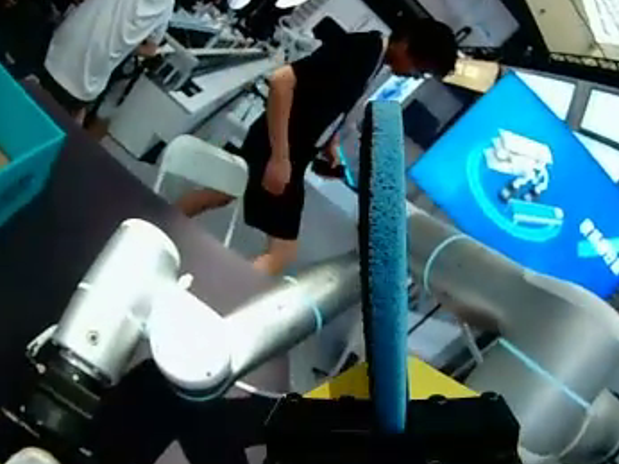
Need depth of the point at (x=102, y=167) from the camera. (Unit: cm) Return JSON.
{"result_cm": 83.2}
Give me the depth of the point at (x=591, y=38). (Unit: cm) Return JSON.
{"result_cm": 390.9}
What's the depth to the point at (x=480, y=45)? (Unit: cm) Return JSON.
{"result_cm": 554.0}
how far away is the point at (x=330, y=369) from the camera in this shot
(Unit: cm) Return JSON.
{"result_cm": 223.6}
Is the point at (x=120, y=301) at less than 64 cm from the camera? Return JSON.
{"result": true}
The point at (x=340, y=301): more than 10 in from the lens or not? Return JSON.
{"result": true}
